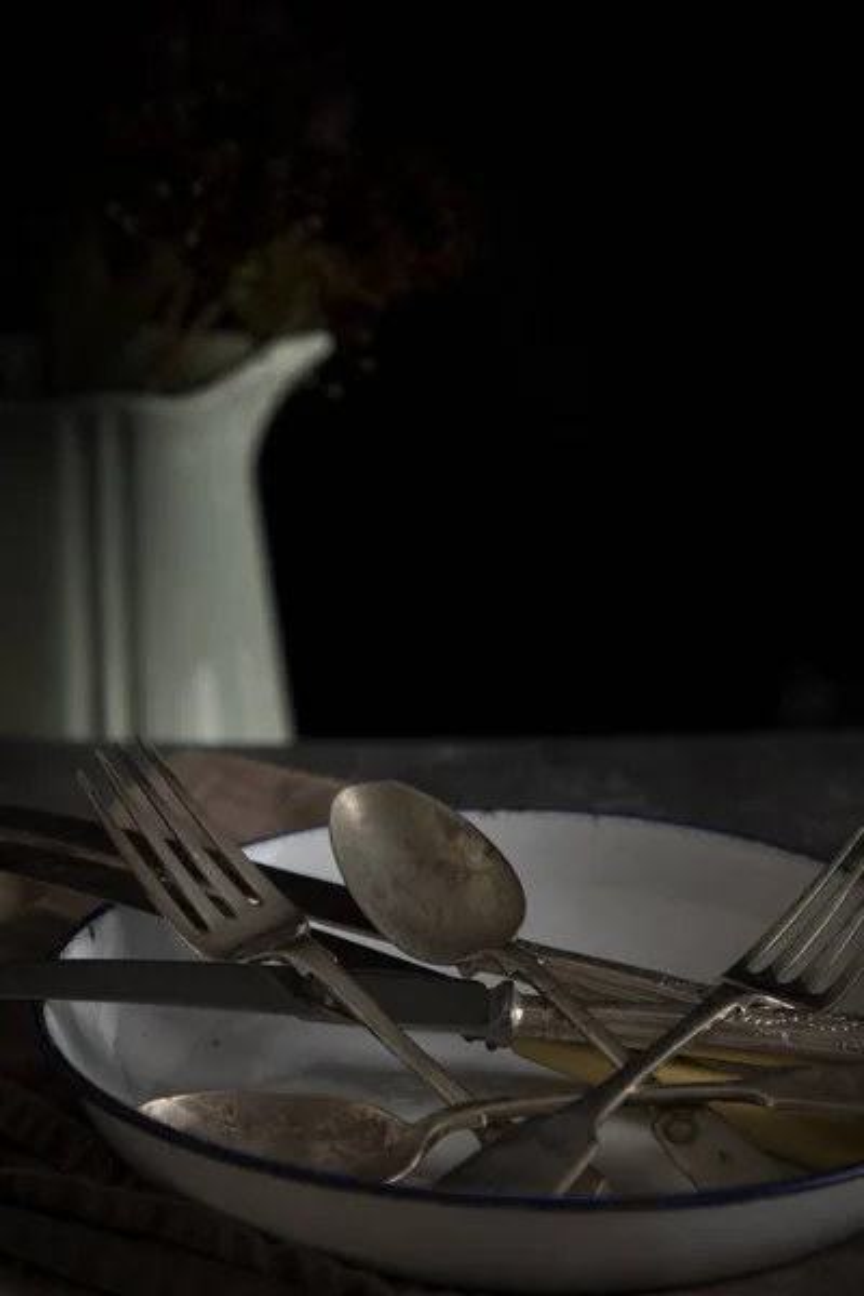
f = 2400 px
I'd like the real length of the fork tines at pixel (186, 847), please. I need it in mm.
roughly 63 millimeters
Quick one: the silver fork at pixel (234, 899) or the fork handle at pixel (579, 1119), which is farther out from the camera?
the silver fork
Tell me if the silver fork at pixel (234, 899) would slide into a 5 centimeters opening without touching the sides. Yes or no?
yes
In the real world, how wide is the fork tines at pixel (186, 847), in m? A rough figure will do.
roughly 0.03 meters
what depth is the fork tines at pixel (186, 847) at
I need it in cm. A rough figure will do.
roughly 70 centimeters
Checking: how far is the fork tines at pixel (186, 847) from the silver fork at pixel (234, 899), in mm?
roughly 24 millimeters
